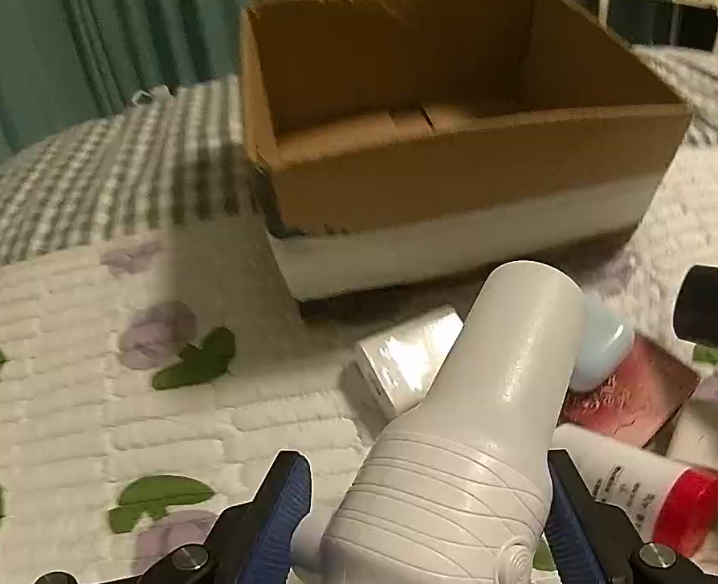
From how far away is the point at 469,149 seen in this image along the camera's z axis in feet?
0.604

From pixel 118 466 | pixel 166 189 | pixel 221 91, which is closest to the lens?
pixel 118 466

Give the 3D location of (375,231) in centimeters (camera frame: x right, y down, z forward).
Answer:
(0.7, -2.5, 20.6)

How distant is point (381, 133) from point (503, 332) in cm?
28.7

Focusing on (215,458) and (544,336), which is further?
(215,458)

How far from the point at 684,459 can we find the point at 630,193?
0.468 ft

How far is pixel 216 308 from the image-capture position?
266 mm

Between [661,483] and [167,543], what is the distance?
195 millimetres

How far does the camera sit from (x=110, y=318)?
265 millimetres

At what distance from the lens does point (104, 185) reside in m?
0.351

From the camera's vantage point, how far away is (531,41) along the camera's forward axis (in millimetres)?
335

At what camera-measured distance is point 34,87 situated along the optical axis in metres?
1.325

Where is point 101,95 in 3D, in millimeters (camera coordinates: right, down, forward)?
(-1128, -857, 1817)

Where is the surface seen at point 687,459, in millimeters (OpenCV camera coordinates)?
(129, 65, 156)

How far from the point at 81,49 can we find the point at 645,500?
7.440 ft

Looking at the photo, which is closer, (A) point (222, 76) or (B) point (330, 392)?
(B) point (330, 392)

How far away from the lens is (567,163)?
20.2 centimetres

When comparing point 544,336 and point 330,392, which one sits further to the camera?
point 330,392

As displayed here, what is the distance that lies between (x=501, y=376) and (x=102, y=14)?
2246 millimetres

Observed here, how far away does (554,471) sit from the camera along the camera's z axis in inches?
3.46

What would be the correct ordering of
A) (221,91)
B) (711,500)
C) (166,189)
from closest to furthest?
1. (711,500)
2. (166,189)
3. (221,91)

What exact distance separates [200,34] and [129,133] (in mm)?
1735

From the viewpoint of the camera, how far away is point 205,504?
19.1cm
